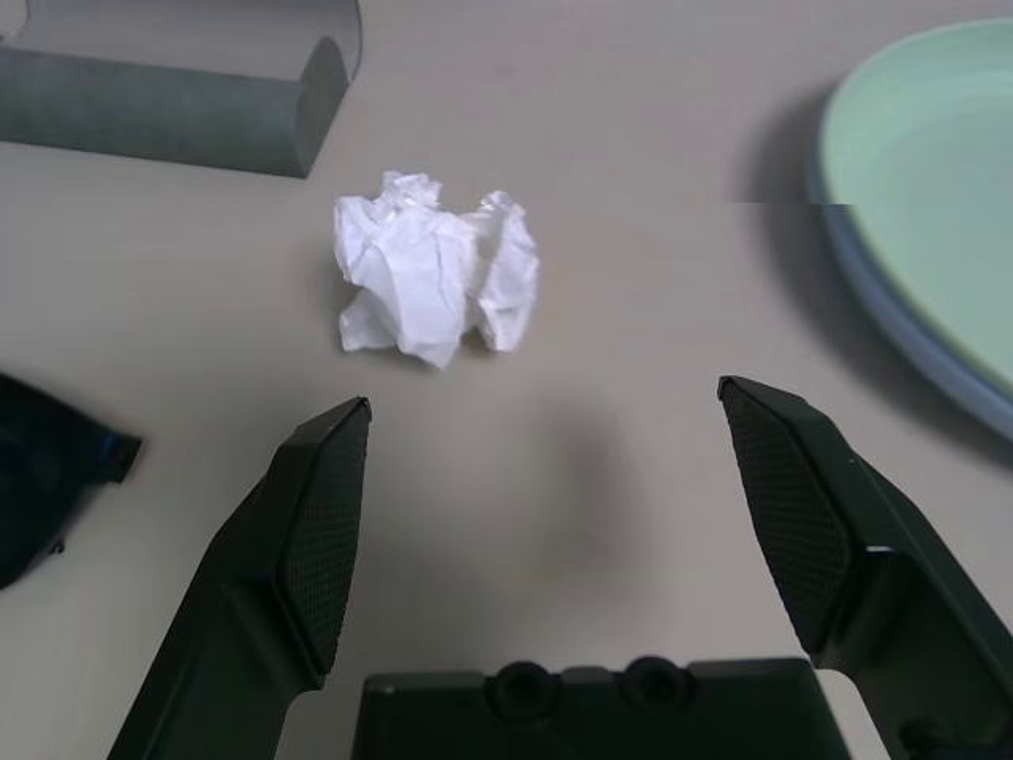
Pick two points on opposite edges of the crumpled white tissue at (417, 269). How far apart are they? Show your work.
True size ≈ 5.4 cm
Opposite edges: (341, 269), (538, 269)
Size in the image = 538 − 341 = 197 px
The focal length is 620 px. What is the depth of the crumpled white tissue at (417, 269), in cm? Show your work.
Distance = focal length × true size ÷ size in the image = 620 × 5.4 ÷ 197 = 17.0 cm
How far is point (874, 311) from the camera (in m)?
0.184
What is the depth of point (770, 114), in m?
0.252
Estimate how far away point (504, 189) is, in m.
0.227
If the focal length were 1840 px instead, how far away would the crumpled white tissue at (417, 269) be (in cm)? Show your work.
Distance = focal length × true size ÷ size in the image = 1840 × 5.4 ÷ 197 = 50.4 cm
